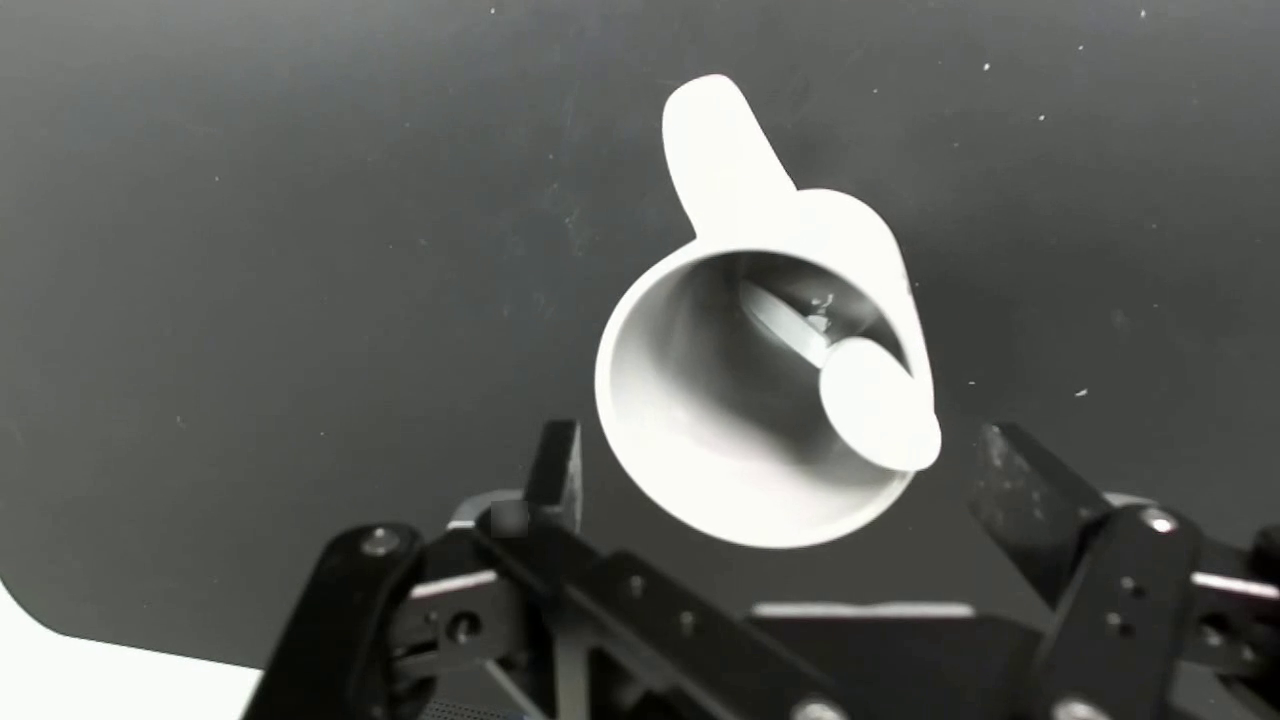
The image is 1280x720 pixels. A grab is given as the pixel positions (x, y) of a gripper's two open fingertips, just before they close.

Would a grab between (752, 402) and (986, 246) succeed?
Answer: Yes

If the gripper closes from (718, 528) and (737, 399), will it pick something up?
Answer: Yes

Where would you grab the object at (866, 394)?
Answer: [[645, 235], [961, 338]]

